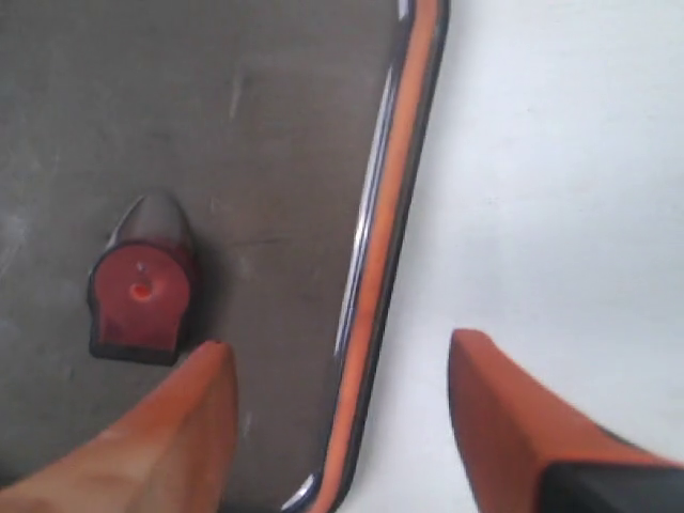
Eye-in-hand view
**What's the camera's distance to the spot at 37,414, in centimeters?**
17.9 cm or so.

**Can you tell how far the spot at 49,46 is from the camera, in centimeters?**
About 15.4 cm.

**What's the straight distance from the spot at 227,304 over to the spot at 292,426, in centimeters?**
roughly 5.1 cm

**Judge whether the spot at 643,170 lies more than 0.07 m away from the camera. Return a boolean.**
true

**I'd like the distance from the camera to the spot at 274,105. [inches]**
About 6.4 in.

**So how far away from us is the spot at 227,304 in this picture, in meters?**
It's 0.176 m away.

